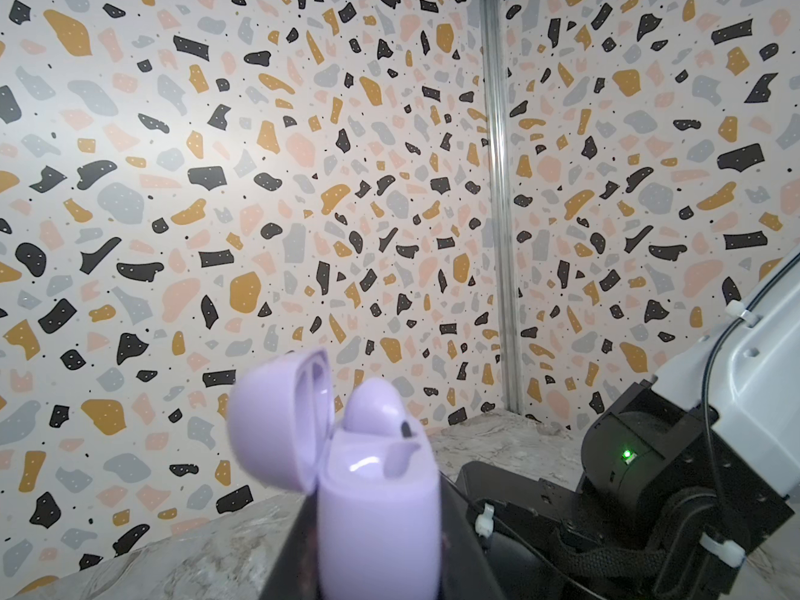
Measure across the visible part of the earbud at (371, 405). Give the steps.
Real span ≈ 1.3 cm
Edge pixels: (348, 403), (405, 410)
Span in the image = √((405 − 348)² + (410 − 403)²) = 57 px
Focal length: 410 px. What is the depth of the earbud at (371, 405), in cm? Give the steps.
Depth = focal length × real span / span in the image = 410 × 1.3 / 57 = 9.4 cm
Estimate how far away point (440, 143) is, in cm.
91.4
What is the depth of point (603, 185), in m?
0.82
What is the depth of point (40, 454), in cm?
54.4
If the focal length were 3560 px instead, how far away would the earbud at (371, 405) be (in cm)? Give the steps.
Depth = focal length × real span / span in the image = 3560 × 1.3 / 57 = 81.2 cm
